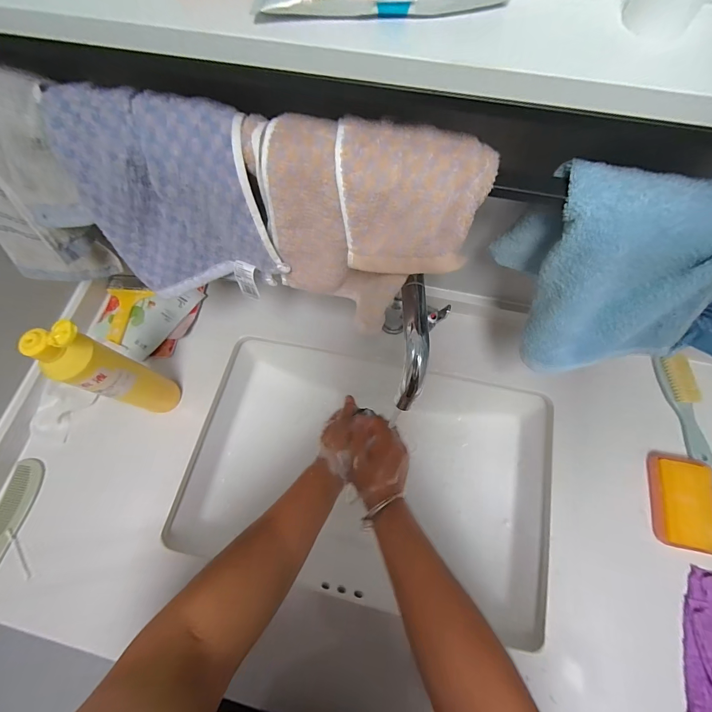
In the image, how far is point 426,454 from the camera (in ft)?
2.068

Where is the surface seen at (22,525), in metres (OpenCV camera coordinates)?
(-0.469, 0.239, 0.478)

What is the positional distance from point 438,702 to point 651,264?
15.50 inches

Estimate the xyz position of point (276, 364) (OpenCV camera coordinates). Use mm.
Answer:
(-154, 16, 658)

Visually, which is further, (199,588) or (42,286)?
(42,286)

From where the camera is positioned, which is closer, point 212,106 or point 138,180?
point 212,106

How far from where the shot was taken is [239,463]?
2.014 ft

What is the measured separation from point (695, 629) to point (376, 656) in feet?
1.264

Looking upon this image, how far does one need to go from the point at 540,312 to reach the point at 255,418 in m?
0.506

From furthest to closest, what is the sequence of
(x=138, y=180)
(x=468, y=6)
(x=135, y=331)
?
(x=135, y=331), (x=138, y=180), (x=468, y=6)

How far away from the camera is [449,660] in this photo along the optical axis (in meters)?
0.299

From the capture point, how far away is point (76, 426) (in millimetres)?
528

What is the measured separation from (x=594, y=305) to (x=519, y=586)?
1.374 ft

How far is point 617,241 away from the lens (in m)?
0.241

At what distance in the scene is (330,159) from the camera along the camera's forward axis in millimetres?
245

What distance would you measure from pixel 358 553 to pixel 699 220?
58.2 cm

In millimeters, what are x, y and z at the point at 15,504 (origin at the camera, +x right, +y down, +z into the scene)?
(-491, 214, 490)

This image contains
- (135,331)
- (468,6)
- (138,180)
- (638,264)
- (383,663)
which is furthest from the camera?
(135,331)

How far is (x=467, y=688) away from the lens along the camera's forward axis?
0.923ft

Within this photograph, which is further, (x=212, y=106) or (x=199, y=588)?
(x=199, y=588)

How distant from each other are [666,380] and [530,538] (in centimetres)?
31.8

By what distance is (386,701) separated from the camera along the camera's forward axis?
412mm

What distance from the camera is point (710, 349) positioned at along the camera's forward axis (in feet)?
0.940
